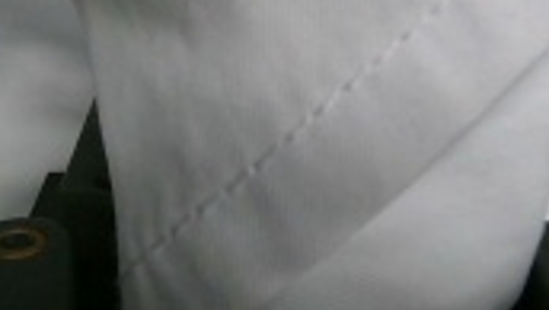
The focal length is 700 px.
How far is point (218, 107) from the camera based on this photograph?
0.065 meters

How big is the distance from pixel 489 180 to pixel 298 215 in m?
0.018

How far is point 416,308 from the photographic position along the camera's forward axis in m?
0.067

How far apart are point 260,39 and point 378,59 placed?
0.035 ft

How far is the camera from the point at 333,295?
65 mm

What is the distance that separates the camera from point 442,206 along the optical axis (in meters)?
0.065

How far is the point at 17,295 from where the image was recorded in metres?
0.068

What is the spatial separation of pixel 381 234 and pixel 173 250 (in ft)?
0.067

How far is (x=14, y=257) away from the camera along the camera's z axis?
7.4 cm

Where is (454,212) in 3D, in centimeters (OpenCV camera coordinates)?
(1.6, 0.5, 6.6)

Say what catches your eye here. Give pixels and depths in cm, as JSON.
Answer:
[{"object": "cloth", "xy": [304, 11], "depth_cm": 6.1}]

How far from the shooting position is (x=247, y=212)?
65 mm

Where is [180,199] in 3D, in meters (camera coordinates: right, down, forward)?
(-0.009, 0.004, 0.068)

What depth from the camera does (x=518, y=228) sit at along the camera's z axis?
7.0cm
